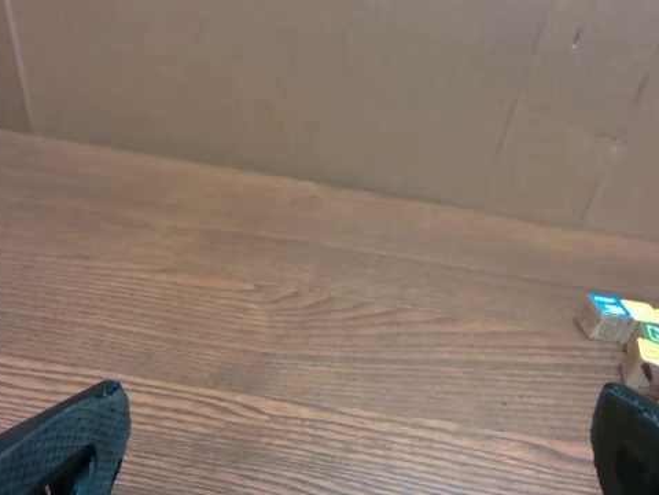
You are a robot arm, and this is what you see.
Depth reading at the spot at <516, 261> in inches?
19.9 inches
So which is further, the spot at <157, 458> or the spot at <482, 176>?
The spot at <482, 176>
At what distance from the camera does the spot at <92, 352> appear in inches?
12.3 inches
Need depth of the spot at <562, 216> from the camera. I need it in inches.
24.0 inches
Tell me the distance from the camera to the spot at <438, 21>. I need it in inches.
20.2 inches
